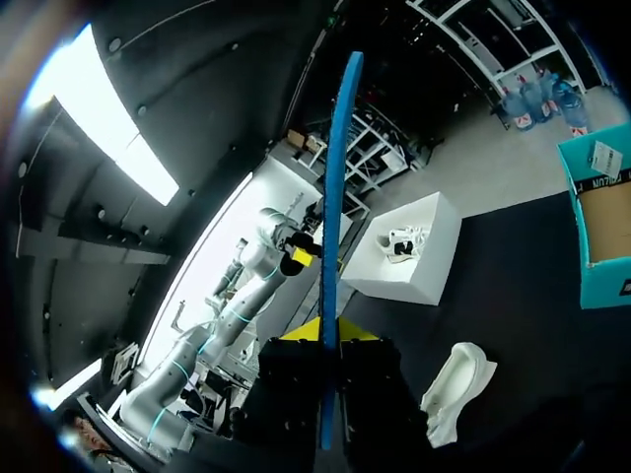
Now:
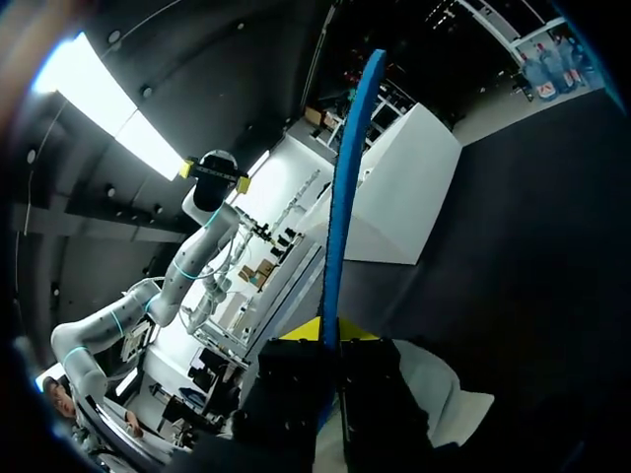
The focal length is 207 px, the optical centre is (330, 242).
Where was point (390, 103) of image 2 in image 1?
[373, 130]
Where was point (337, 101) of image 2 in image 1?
[322, 127]
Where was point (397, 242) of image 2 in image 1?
[430, 294]
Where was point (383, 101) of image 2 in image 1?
[366, 128]
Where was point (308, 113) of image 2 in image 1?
[290, 136]
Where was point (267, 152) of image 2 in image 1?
[251, 173]
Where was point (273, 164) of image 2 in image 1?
[256, 185]
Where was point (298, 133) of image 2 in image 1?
[280, 155]
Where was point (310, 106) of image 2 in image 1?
[293, 129]
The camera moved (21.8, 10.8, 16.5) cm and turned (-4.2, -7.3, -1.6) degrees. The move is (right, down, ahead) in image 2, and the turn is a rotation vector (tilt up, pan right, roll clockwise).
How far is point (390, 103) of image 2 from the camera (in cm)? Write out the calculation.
Same point in image 1: (373, 130)
Lens distortion: too large to triangulate
Depth ≈ 251.4 cm
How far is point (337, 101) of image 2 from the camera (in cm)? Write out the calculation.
Same point in image 1: (322, 127)
Lens distortion: too large to triangulate
Depth ≈ 299.8 cm
